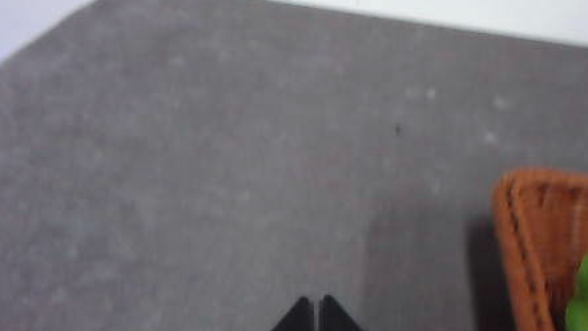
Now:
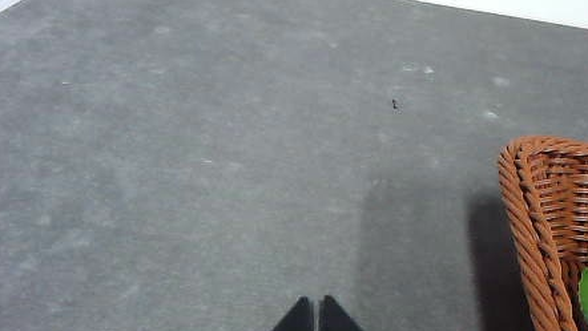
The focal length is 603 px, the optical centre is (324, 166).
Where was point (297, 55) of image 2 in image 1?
[304, 81]
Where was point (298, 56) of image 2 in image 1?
[306, 83]
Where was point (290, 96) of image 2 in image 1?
[298, 124]
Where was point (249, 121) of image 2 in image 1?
[260, 150]
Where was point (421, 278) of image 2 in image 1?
[422, 303]
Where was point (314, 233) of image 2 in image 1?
[322, 260]
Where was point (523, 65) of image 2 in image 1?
[523, 86]
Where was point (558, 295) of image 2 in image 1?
[543, 326]
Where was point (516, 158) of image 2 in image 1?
[509, 192]
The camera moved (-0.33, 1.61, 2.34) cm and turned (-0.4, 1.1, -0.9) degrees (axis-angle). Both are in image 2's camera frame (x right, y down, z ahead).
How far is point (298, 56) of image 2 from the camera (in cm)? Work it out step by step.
In image 1: (306, 83)
Lens distortion: small
Without the rotation = (306, 83) rotated by (0.4, -1.1, 0.9) degrees = (296, 78)
Shift in y = 78 − 56 = 22 px
Pixels from centre = 78 − 166 = -88 px
Depth = (focal length × move down − pixels from centre × move ahead) / shift = (603 × 1.61 − (-88) × 2.34) / 22 = (970.83 − (-205.92)) / 22 = 1176.75 / 22 = 53.5 cm
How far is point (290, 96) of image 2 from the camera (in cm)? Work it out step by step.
In image 1: (298, 124)
Lens distortion: small
Without the rotation = (298, 124) rotated by (0.4, -1.1, 0.9) degrees = (287, 119)
Shift in y = 119 − 96 = 23 px
Pixels from centre = 119 − 166 = -47 px
Depth = (focal length × move down − pixels from centre × move ahead) / shift = (603 × 1.61 − (-47) × 2.34) / 23 = (970.83 − (-109.98)) / 23 = 1080.81 / 23 = 47.0 cm
